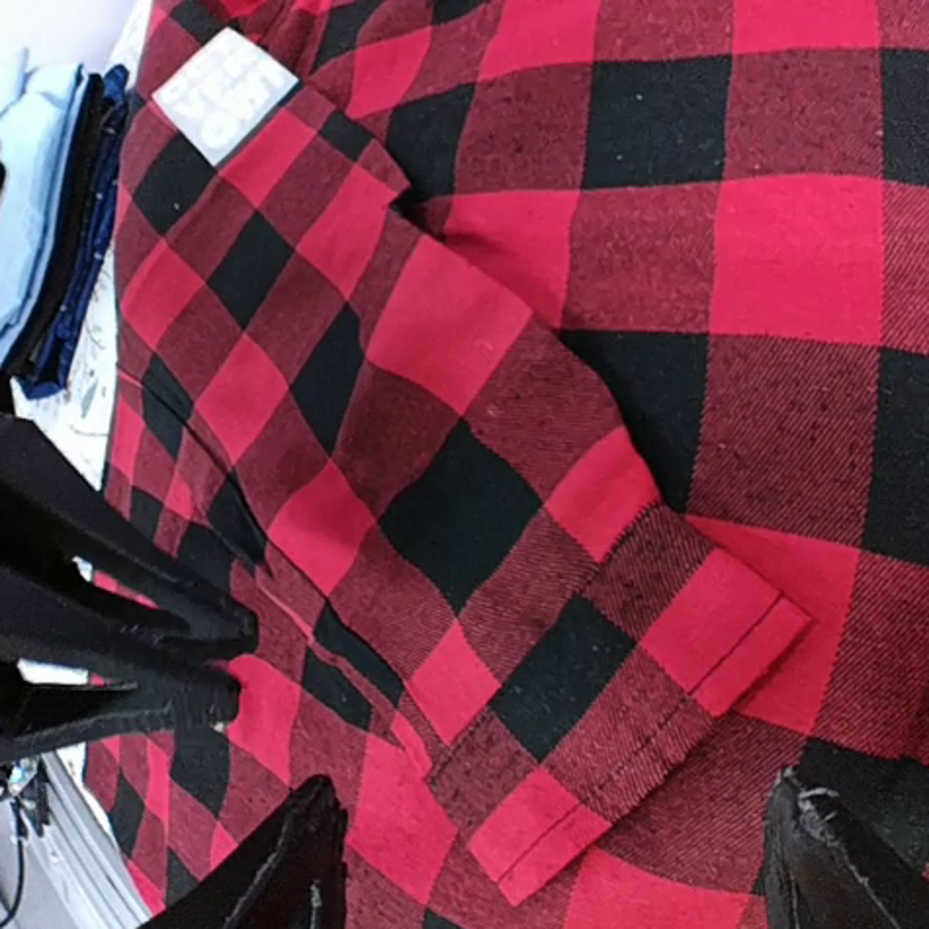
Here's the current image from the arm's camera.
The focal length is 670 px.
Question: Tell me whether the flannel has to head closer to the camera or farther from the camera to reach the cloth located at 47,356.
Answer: farther

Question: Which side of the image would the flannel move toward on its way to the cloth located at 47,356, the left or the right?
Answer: left

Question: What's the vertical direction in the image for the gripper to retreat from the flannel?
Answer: down

